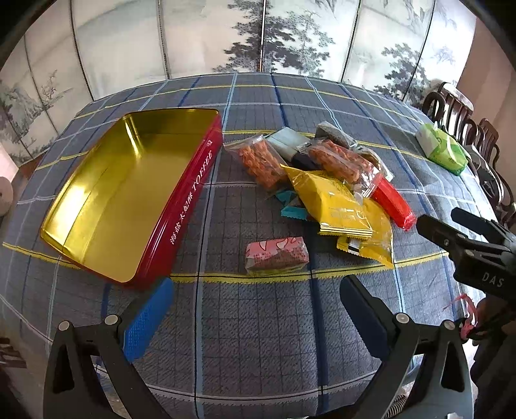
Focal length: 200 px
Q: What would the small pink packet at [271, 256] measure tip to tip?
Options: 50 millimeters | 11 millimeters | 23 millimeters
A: 50 millimeters
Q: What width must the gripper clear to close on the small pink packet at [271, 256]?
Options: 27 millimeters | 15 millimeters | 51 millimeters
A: 27 millimeters
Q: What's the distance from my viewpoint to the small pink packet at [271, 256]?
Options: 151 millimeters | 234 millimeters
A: 151 millimeters
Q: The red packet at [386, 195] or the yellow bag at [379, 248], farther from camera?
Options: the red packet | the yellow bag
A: the red packet
